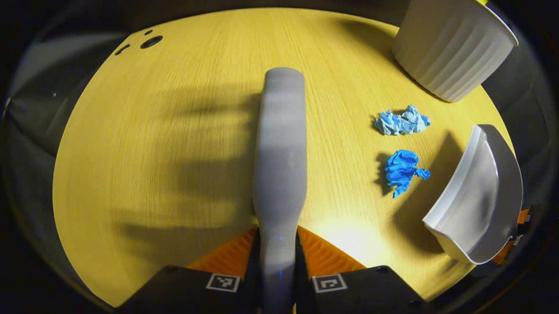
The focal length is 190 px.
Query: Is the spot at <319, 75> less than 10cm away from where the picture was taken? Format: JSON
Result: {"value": false}
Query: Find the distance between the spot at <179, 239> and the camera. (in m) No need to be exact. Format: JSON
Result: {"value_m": 0.14}
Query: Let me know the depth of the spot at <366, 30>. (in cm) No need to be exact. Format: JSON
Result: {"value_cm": 29}
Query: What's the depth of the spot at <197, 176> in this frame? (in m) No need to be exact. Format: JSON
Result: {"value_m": 0.16}
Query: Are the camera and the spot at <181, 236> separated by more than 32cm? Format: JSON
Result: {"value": false}
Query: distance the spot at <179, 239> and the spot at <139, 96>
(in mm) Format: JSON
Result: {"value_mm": 210}
